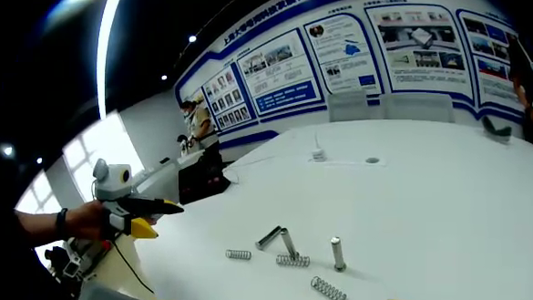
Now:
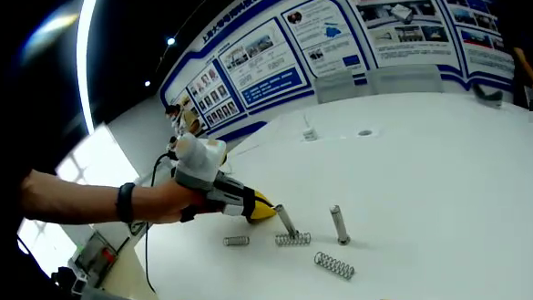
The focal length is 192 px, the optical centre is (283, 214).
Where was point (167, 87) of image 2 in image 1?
[183, 84]
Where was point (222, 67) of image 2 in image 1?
[240, 72]
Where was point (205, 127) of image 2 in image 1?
[216, 128]
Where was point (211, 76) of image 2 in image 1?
[228, 79]
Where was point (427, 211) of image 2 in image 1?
[421, 247]
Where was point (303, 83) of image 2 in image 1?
[317, 97]
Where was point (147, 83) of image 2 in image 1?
[163, 77]
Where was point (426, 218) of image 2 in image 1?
[419, 254]
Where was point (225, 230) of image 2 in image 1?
[228, 242]
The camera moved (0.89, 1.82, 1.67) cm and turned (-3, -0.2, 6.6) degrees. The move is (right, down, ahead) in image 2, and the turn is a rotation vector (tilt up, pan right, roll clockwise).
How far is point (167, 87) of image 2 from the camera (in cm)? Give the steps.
Same point in image 1: (183, 84)
Lens distortion: too large to triangulate
Depth: about 298.1 cm
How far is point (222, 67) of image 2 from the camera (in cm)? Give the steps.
Same point in image 1: (240, 72)
Lens distortion: too large to triangulate
Depth: about 218.2 cm
